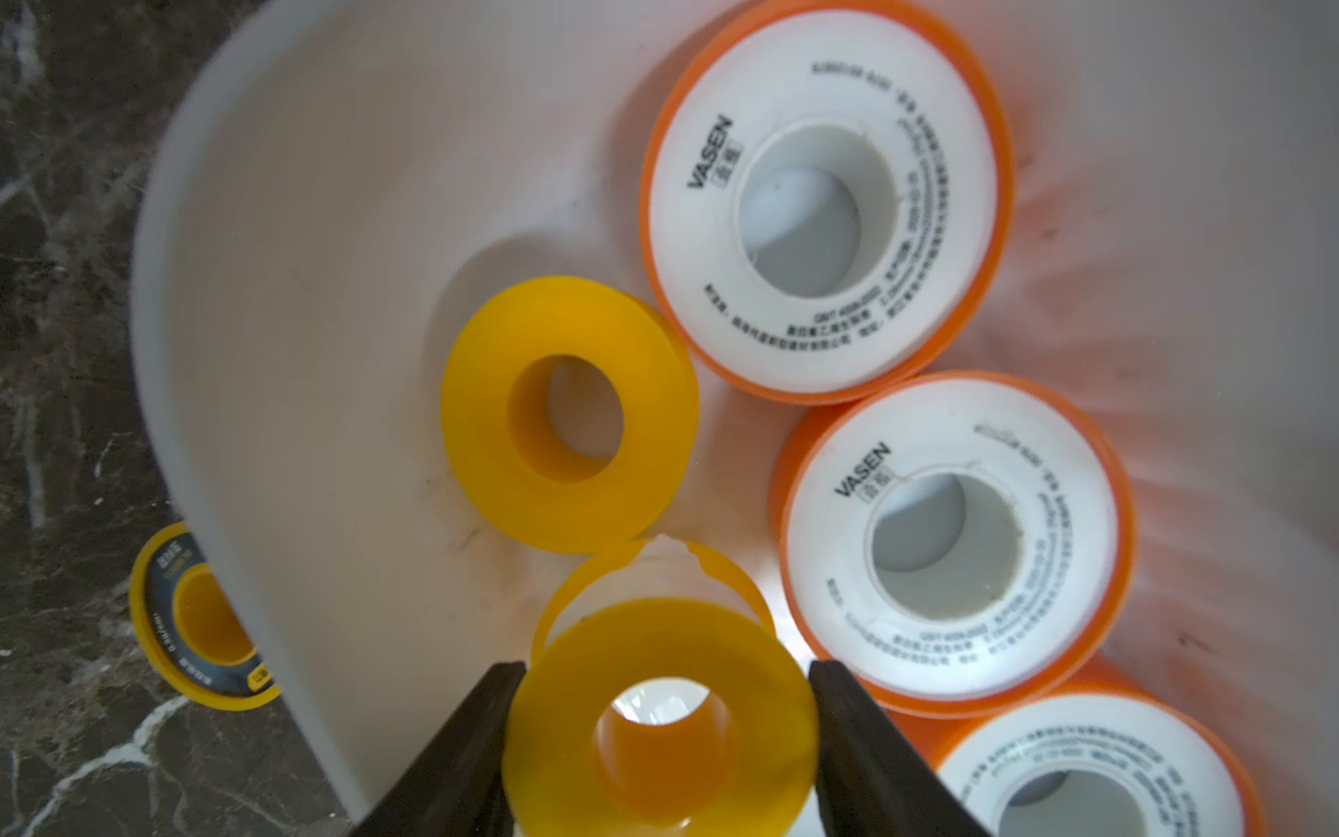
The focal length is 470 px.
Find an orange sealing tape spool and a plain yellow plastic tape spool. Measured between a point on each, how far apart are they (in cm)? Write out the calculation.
Orange sealing tape spool: pixel (848, 88), depth ~ 9.1 cm
Plain yellow plastic tape spool: pixel (565, 501), depth ~ 10.7 cm
Difference across the image ~ 9.7 cm
Depth difference = 10.7 - 9.1 = 1.6 cm
Distance = sqrt(difference across the image**2 + depth difference**2) = sqrt(9.7**2 + 1.6**2) = 9.8 cm
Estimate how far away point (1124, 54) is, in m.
0.072
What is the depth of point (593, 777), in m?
0.080
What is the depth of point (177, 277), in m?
0.069
